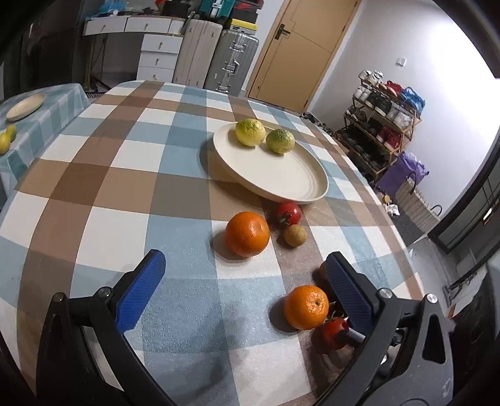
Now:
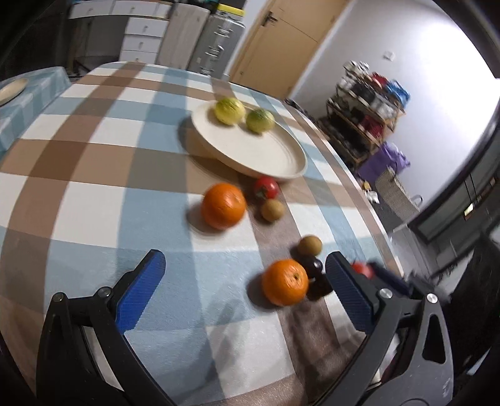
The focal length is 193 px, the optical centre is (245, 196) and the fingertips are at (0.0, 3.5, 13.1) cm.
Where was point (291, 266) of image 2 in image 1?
[313, 293]
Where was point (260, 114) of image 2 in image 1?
[280, 135]
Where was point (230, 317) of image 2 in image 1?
[251, 340]
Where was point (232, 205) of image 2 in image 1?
[257, 234]
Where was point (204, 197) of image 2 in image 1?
[228, 225]
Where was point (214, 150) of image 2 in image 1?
[236, 174]
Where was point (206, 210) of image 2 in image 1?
[230, 238]
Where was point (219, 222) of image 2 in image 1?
[243, 250]
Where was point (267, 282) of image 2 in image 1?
[289, 307]
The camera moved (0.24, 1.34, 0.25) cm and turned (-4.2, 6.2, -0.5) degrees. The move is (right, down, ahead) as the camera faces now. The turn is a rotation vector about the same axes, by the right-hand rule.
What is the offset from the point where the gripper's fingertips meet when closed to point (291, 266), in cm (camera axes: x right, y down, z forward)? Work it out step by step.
Same point in image 1: (313, 293)
Lens distortion: too large to triangulate
Depth by eye ≈ 15.3 cm
Right of the camera ≈ 3.9 cm
Down from the camera ≈ 6.1 cm
Offset = (right, down, depth) - fingertips = (3.9, 6.1, 15.3) - (0.0, 3.5, 13.1) = (3.9, 2.6, 2.2) cm
Would the fingertips close on that exact spot? no
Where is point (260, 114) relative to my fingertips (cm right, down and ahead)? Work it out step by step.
Same point in image 1: (280, 135)
Lens distortion: small
Without the rotation = (280, 135) rotated by (4.2, -6.2, 0.5) degrees = (260, 120)
Shift in y = 120 - 114 = 6 px, too small to triangulate
Depth by eye ≈ 32.5 cm
Right of the camera ≈ 2.7 cm
Down from the camera ≈ -14.7 cm
Offset = (right, down, depth) - fingertips = (2.7, -14.7, 32.5) - (0.0, 3.5, 13.1) = (2.7, -18.2, 19.4) cm
Would the fingertips close on that exact spot? no
